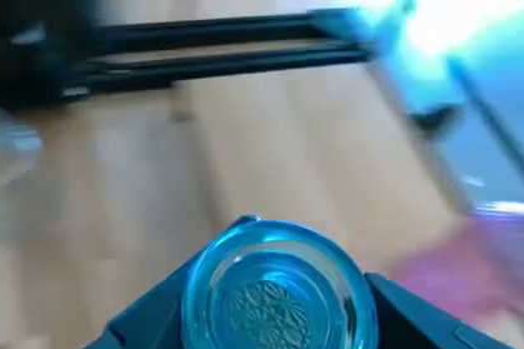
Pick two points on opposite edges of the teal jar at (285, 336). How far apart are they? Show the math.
Real size ≈ 4.1 cm
Edges: (183, 334), (377, 338)
Apparent size = sqrt((377 - 183)^2 + (338 - 334)^2) = 194 px
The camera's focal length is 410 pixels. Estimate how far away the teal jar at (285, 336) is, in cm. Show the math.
Distance = focal length * real size / apparent size = 410 * 4.1 / 194 = 8.7 cm
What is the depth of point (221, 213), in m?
0.31
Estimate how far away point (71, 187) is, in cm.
34.7
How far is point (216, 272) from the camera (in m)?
0.09
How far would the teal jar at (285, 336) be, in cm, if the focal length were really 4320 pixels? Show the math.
Distance = focal length * real size / apparent size = 4320 * 4.1 / 194 = 91.3 cm
